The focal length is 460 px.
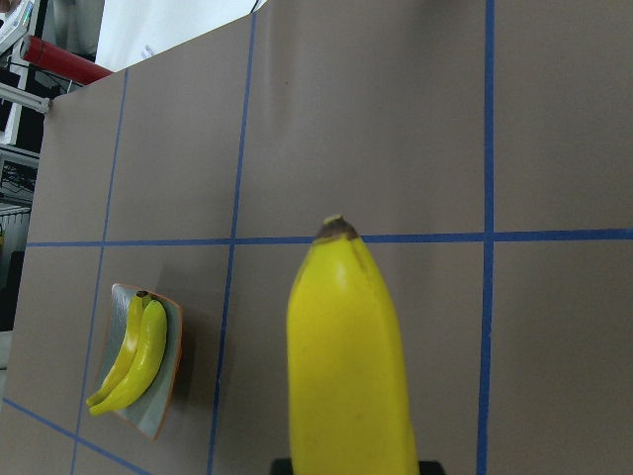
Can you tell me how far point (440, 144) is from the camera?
53.7 cm

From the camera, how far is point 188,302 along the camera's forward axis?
2.542ft

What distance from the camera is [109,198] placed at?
98.8cm

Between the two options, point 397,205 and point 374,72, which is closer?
point 397,205

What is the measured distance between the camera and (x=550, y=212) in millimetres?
455

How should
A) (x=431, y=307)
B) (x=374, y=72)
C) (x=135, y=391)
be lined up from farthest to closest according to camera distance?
(x=135, y=391), (x=374, y=72), (x=431, y=307)

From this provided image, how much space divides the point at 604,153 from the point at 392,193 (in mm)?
226

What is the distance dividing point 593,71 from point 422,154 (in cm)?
18.9

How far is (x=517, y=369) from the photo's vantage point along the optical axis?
1.483ft

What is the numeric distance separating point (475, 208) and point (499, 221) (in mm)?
31

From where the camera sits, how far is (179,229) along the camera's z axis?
81.9 cm

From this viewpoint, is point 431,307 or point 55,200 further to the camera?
point 55,200

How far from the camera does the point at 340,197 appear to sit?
613 mm

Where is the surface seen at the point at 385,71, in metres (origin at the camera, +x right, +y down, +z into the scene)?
(0.090, -0.216, 0.600)

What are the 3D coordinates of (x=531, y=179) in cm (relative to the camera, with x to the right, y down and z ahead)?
(22.2, -5.8, 47.1)

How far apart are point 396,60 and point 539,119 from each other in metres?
0.204

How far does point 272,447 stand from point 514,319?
36.8 centimetres

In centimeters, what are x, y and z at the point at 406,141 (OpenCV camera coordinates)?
(11.1, -11.8, 56.6)

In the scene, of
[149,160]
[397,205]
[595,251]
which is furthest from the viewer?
[149,160]

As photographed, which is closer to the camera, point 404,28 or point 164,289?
point 404,28

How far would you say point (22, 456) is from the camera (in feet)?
3.453

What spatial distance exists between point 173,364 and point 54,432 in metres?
0.509

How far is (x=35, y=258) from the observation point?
117.1 cm
